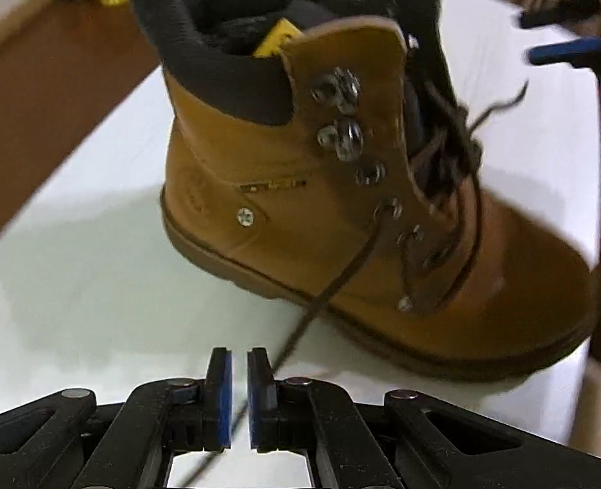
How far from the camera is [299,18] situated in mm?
194

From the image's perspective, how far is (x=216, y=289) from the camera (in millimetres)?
288

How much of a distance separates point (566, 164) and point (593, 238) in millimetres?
80

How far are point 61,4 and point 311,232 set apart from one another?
186.9cm

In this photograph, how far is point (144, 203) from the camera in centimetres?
31.7

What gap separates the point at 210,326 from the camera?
0.276 meters

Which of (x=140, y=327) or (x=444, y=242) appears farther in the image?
(x=140, y=327)

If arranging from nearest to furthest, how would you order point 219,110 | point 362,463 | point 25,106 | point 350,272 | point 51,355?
point 362,463 → point 219,110 → point 350,272 → point 51,355 → point 25,106

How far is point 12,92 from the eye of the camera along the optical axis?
1280 millimetres

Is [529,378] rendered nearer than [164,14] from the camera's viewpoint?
No

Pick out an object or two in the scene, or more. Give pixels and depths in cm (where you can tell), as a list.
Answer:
- white table [83,282]: 28.1 cm
- boot [365,179]: 18.5 cm
- lace [339,282]

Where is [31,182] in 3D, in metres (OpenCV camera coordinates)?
(-0.701, -0.164, 1.113)

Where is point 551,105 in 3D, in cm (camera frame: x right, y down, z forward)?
(27.0, -14.4, 44.7)

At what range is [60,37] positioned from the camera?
1427mm

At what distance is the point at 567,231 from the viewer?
0.365 metres

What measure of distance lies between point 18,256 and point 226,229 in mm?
162

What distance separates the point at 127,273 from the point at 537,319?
24.7cm

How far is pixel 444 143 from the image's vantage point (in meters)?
0.226
